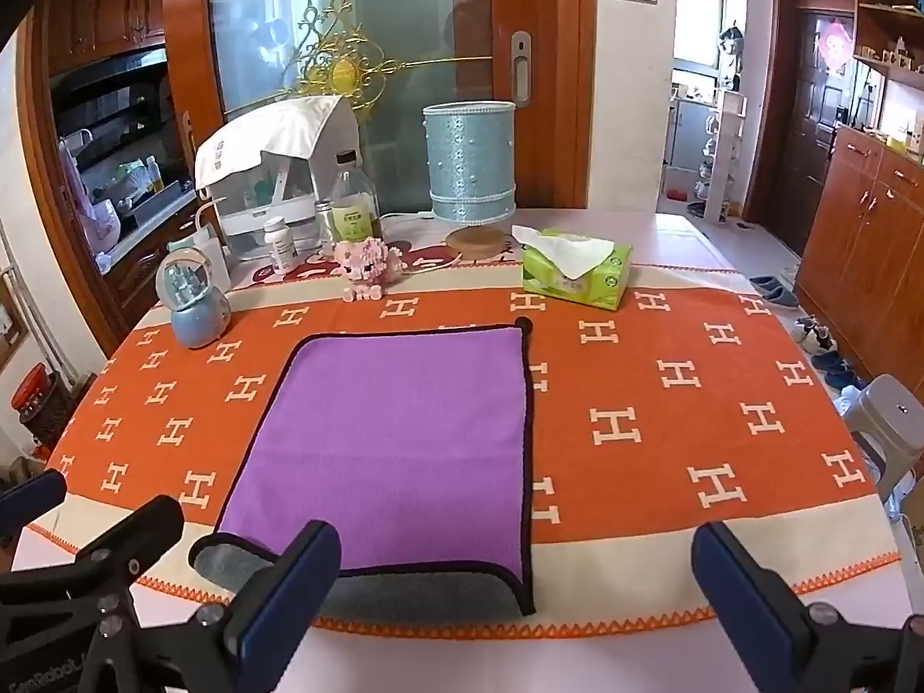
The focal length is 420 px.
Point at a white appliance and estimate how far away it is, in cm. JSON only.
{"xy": [266, 164], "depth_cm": 55.7}
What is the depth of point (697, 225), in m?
2.595
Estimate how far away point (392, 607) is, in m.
0.260
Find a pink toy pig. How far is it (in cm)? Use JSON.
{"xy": [369, 263], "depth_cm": 53.2}
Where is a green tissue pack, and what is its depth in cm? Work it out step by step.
Position in the image: (581, 269)
Edge pixels: (522, 256), (626, 279)
Apparent span = √((626 - 522)² + (279 - 256)²) = 107 px
Actual span ≈ 13.7 cm
Distance = focal length · actual span / apparent span = 420 · 13.7 / 107 = 53.8 cm
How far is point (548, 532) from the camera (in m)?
0.324
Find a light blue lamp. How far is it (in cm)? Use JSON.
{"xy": [471, 137], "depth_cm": 49.0}
